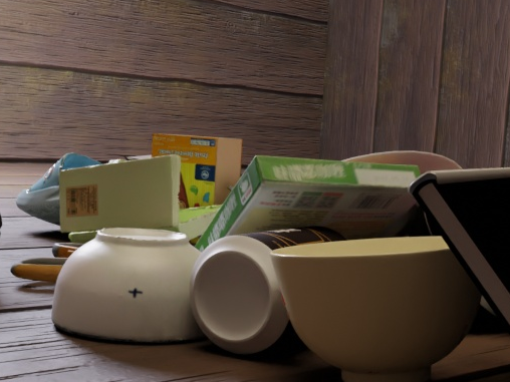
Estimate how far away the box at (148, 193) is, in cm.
90.7
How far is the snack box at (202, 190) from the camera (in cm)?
95.3
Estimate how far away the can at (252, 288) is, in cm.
59.7
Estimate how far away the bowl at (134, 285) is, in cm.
61.4
